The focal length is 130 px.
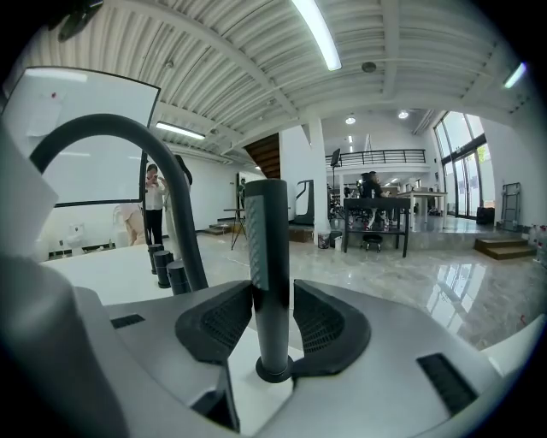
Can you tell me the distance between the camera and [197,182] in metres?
3.98

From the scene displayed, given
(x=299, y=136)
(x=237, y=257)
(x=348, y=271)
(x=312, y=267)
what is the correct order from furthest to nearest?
(x=299, y=136) > (x=237, y=257) > (x=312, y=267) > (x=348, y=271)

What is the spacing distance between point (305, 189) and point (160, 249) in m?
2.96

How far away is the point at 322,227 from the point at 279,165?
2839 millimetres

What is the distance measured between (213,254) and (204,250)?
14.03 inches

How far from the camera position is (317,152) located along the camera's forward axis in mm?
2370

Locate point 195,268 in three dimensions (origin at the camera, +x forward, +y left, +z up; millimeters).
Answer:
(145, 97, -67)

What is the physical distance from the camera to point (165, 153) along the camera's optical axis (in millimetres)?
116

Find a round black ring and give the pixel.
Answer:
(273,372)

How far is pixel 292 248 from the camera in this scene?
7.556 ft

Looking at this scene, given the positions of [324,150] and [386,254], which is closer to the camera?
[386,254]

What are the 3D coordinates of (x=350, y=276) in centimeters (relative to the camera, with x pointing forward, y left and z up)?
(120.7, -87.3, -66.4)

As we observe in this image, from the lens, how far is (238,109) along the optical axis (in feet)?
6.92

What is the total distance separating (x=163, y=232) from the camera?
3119mm

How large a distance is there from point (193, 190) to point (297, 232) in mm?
3558

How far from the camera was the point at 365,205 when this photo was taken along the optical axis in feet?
5.58

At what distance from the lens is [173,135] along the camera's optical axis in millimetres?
2816

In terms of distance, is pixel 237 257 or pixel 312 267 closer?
pixel 312 267
